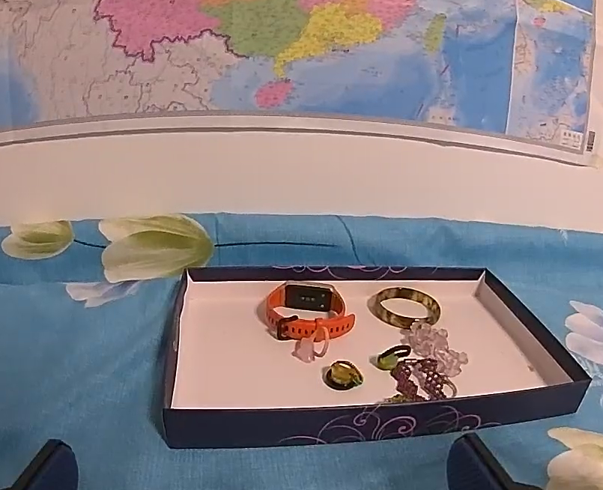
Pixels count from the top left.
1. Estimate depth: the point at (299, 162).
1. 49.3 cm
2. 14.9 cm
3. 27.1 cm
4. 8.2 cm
1
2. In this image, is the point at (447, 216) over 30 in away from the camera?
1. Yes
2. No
2
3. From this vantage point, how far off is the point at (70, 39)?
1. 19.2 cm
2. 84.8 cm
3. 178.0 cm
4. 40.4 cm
4
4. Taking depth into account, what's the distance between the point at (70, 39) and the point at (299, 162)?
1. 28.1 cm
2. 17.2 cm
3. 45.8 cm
1
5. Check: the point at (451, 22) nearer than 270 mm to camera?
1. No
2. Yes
1
